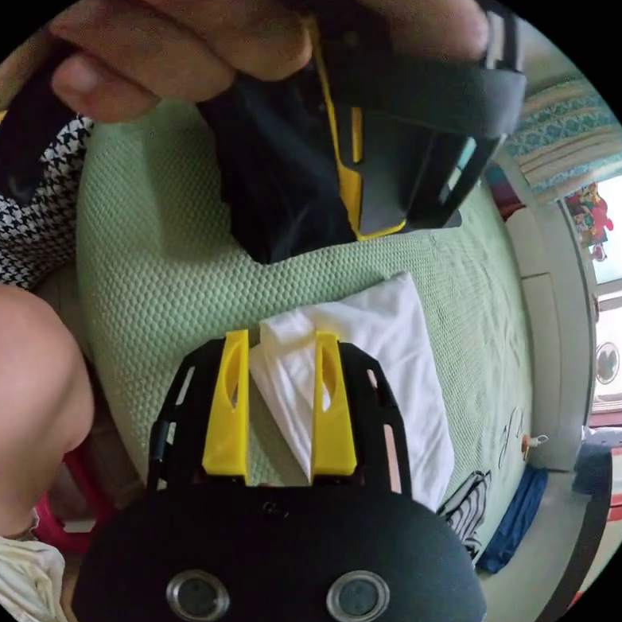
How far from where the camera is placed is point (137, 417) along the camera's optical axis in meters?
0.118

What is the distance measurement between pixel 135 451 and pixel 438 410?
0.306 m

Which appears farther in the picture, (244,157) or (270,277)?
(270,277)

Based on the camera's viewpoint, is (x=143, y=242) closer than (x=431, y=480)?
Yes

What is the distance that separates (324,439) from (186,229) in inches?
6.92

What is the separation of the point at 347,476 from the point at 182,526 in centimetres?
4.8

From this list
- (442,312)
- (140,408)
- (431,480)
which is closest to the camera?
(140,408)

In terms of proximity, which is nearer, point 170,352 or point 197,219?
point 170,352

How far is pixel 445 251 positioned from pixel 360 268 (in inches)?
8.85

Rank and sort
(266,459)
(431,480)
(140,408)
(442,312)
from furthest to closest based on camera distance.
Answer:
(442,312)
(431,480)
(266,459)
(140,408)

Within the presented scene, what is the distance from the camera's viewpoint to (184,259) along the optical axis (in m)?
0.151

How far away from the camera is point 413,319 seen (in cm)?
21.8

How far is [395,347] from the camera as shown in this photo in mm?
204

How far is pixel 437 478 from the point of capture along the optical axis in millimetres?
182

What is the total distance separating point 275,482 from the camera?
0.486ft

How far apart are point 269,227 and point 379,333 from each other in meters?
0.130

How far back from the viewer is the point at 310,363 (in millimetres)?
164

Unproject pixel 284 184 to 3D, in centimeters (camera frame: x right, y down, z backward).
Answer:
(-1.5, -8.3, -13.4)

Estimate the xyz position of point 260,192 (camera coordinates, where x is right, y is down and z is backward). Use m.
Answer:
(-0.031, -0.078, -0.134)

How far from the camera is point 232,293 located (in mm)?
164

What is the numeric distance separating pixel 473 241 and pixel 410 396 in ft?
1.567

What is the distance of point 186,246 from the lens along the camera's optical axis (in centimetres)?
15.4

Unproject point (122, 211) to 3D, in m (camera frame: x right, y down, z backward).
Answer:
(-0.153, -0.090, -0.134)
